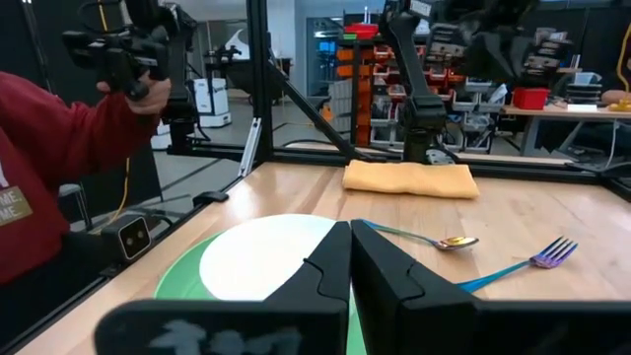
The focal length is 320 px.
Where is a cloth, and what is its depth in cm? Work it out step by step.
Position in the image: (390, 177)
Opposite edges: (343, 177), (474, 182)
Size in the image = √((474 - 343)² + (182 - 177)²) = 131 px
Actual size ≈ 24.6 cm
Depth = focal length · actual size / size in the image = 320 · 24.6 / 131 = 60.1 cm
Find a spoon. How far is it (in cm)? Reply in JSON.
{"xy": [455, 243], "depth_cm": 41.7}
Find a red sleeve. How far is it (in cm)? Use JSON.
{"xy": [77, 139], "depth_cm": 51.9}
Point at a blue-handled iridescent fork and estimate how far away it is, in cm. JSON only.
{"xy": [553, 255], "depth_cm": 40.1}
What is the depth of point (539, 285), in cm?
35.7
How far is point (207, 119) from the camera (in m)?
4.557
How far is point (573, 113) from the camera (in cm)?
196.4
